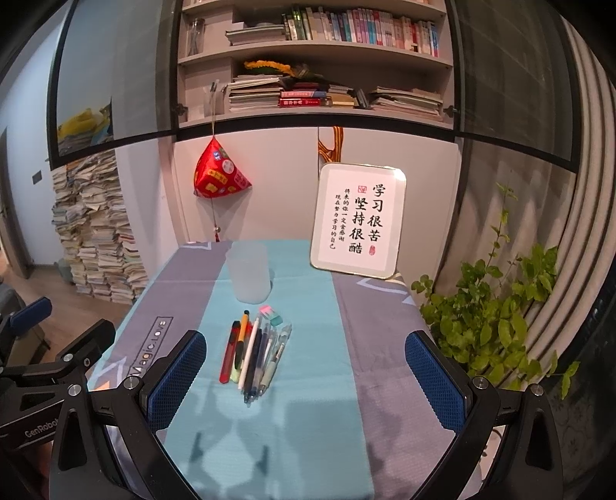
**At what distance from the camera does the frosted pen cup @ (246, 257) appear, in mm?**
Approx. 421 mm

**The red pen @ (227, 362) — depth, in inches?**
Approx. 12.4 in

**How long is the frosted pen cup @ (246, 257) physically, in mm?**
Approx. 121 mm

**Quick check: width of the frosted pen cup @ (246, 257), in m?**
Approx. 0.071 m

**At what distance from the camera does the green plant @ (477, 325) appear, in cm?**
Approx. 51.5 cm

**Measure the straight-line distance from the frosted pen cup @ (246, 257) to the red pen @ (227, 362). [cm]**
Approx. 18.8 cm

